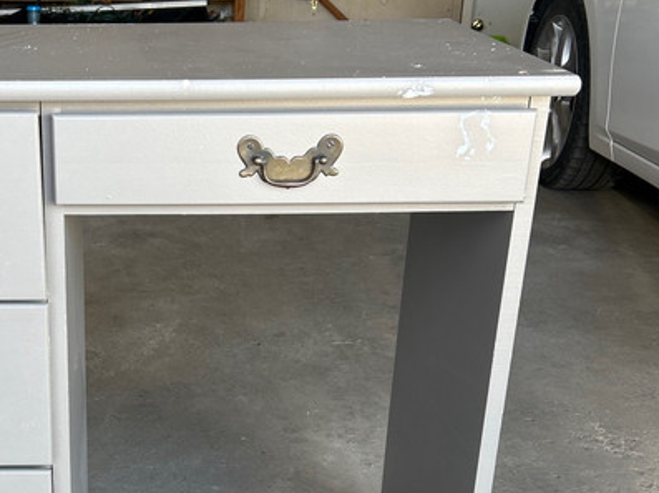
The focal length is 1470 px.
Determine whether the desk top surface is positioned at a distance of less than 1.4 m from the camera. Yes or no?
no
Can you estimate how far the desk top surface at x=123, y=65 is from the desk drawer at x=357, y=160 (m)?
0.31
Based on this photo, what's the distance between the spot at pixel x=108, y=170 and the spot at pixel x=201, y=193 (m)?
0.11
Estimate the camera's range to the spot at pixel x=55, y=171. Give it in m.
1.69
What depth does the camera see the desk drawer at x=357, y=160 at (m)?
1.69
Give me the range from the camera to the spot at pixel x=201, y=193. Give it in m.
1.71
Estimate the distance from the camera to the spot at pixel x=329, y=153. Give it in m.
1.69
